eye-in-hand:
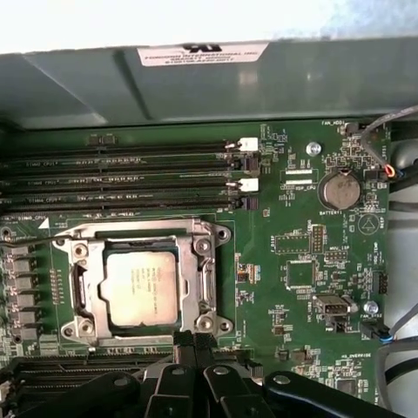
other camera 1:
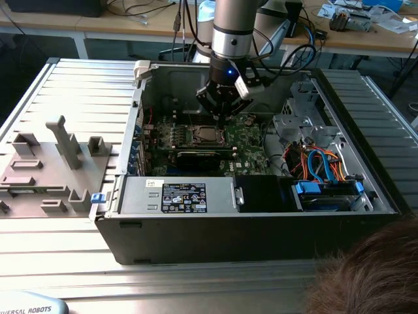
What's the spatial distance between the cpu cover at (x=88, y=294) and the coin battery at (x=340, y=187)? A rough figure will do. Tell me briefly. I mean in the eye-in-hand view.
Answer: Estimated: 15 cm.
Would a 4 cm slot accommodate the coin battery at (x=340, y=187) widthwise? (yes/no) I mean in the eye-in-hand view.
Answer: yes
